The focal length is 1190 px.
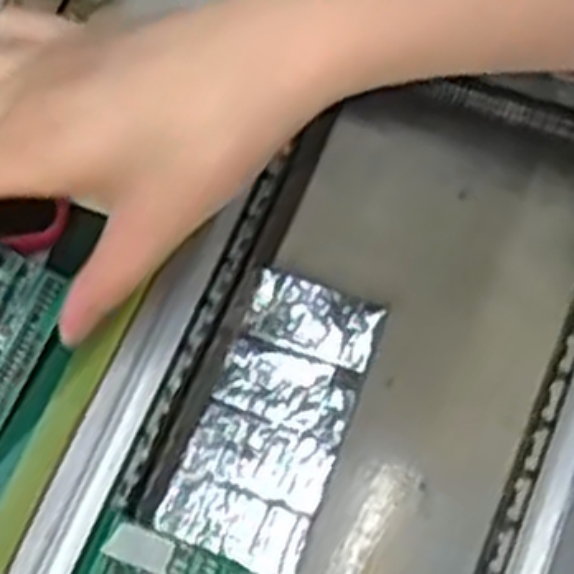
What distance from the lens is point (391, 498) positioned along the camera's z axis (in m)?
0.51

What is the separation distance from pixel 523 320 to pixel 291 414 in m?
0.12

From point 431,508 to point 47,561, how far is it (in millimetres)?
188

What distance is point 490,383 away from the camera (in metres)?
0.54

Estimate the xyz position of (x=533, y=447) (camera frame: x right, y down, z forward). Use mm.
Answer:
(85, 56, 424)

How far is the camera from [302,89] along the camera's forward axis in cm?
33.3

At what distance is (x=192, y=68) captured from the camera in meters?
0.33

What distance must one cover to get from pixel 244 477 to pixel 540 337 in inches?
5.90

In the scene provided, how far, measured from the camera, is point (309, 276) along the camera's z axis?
0.54 m

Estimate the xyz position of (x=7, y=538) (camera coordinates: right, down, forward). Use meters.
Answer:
(-0.093, 0.084, 0.386)

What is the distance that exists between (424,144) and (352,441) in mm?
149

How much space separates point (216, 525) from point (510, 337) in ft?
0.52

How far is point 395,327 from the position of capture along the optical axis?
54.2cm

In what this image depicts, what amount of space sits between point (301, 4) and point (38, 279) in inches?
5.40

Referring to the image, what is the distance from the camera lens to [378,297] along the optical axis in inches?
21.61

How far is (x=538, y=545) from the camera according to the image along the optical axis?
0.40m

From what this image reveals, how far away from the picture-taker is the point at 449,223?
56.7 cm

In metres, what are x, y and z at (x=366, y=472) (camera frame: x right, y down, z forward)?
(0.034, 0.080, 0.515)
